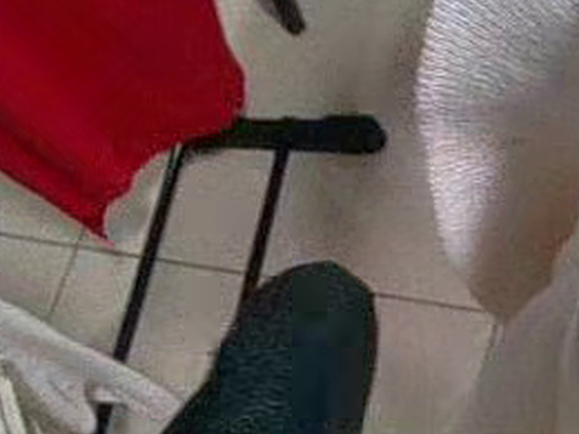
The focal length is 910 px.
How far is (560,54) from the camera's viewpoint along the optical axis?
0.089 meters

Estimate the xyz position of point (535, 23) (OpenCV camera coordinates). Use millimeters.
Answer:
(25, -19, 88)

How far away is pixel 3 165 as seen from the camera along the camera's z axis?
0.857 m

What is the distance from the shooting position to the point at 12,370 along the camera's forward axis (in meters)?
0.664

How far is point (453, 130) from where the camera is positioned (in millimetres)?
105

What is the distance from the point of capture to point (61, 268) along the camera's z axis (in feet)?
3.823

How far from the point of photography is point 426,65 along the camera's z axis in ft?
0.324

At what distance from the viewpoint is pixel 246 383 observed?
7.4 centimetres

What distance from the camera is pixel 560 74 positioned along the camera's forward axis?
0.299 feet

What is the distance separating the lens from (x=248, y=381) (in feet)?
0.244
